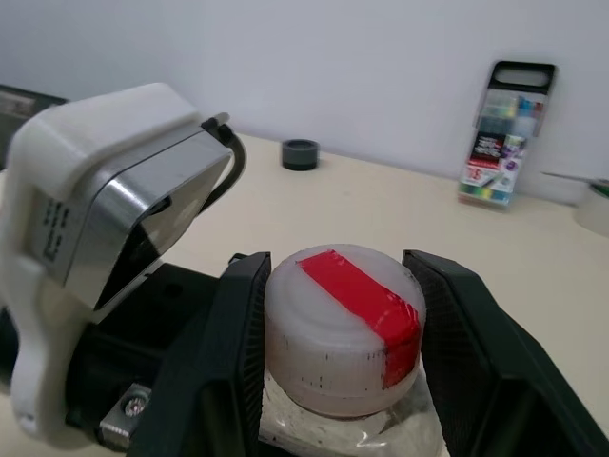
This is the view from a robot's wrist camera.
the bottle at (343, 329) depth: 7.5 centimeters
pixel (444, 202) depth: 54.2 centimeters
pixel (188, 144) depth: 9.8 centimeters
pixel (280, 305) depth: 8.2 centimeters
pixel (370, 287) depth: 8.4 centimeters
